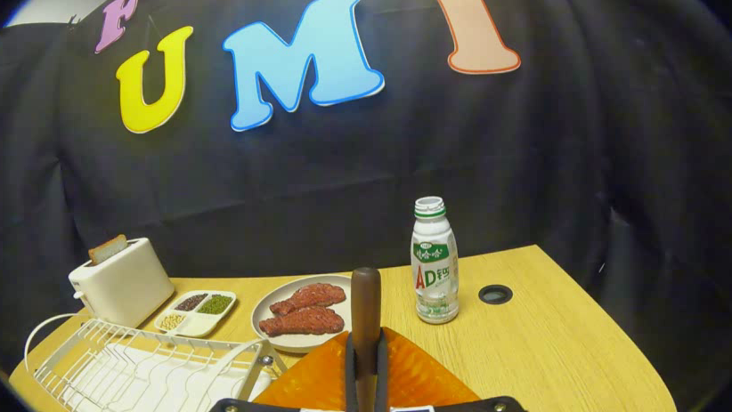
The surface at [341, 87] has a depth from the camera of 0.52 m.
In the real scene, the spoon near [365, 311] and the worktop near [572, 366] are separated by 0.30 m, point to point.
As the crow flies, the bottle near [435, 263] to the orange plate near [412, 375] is 0.26 m.
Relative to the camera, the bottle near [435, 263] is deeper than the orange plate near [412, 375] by 0.25 m.
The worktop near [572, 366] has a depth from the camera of 0.22 m.
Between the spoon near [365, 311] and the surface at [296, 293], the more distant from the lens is the surface at [296, 293].
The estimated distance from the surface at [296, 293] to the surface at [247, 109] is 0.44 m.
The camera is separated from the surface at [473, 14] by 0.45 m.
